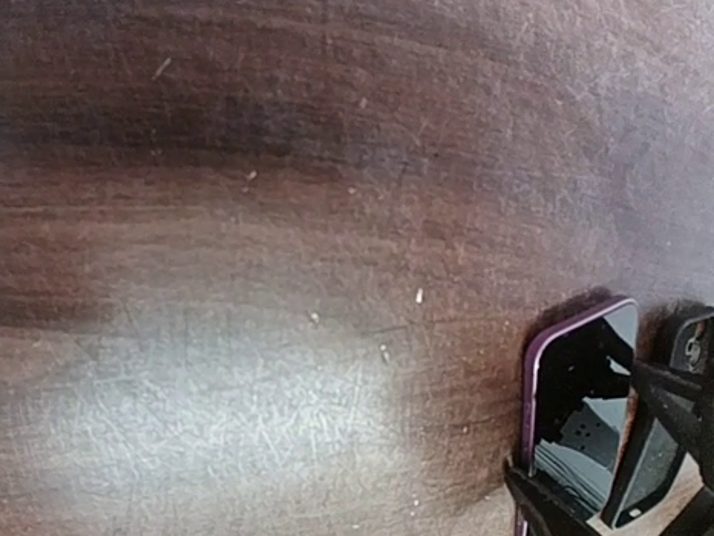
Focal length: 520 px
| the point at [579, 250] behind the point at [370, 279] (depth) (m) | 0.042 |
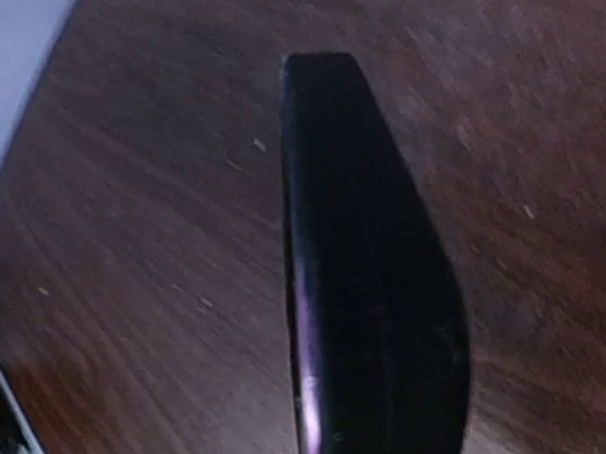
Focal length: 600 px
| the point at [126, 128] behind the point at [398, 112] (depth) (m) | 0.150 |
